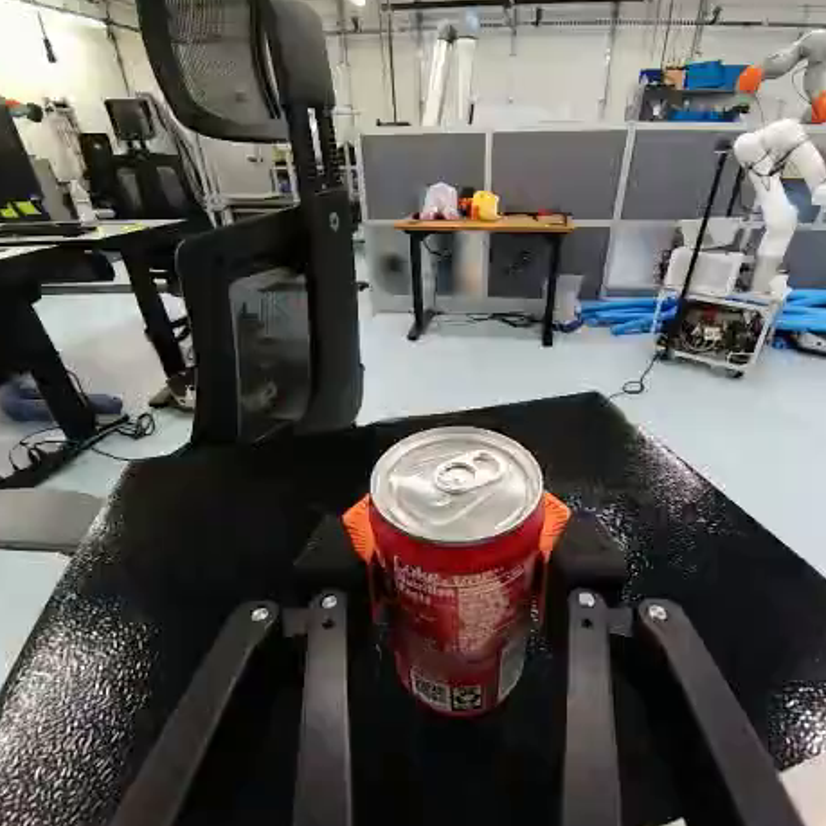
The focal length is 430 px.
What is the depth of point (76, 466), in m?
1.690
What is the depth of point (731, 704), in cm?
9.7
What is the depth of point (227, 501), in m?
0.333
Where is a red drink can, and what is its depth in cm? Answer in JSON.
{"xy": [456, 492], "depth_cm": 12.9}
